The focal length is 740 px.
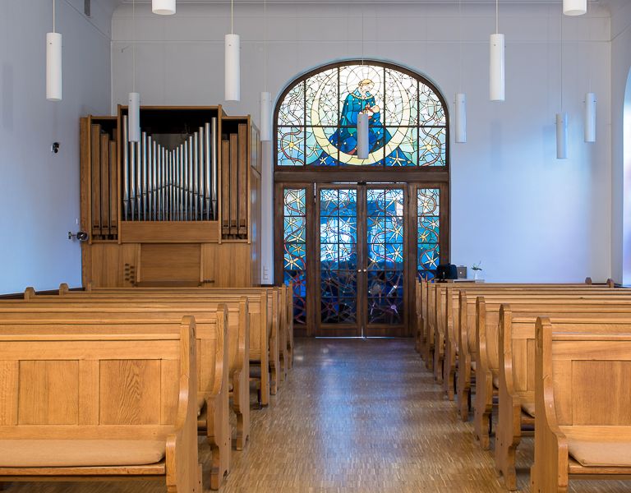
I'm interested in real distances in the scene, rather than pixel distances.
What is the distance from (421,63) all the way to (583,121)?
231 cm

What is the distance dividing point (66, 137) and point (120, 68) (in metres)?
2.33

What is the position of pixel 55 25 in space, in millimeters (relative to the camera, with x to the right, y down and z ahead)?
(-2775, -2355, 7941)

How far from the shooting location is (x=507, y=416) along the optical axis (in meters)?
3.62

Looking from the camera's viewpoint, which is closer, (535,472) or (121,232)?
(535,472)

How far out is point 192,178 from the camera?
29.0 ft

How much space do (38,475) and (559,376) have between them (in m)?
1.97

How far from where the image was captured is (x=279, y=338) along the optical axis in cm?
690

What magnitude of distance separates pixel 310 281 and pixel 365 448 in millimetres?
6093

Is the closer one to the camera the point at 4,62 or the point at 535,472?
the point at 535,472

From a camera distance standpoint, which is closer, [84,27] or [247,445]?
[247,445]

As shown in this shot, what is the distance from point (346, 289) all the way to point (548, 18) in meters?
4.71

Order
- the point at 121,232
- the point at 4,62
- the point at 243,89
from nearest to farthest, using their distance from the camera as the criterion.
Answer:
the point at 4,62, the point at 121,232, the point at 243,89

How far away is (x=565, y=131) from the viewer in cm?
946

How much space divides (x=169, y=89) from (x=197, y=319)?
23.5 ft

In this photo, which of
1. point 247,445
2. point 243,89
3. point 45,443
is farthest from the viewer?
point 243,89

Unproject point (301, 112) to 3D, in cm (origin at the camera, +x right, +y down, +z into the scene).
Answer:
(-19, -189, 1047)

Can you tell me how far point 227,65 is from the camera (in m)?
5.82

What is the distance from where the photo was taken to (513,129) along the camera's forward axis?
10.3 meters

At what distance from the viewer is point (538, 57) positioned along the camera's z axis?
10.3 meters

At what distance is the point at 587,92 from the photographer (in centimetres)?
1024

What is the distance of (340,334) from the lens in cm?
1040

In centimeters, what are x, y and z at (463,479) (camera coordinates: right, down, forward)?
(75, 117, 374)
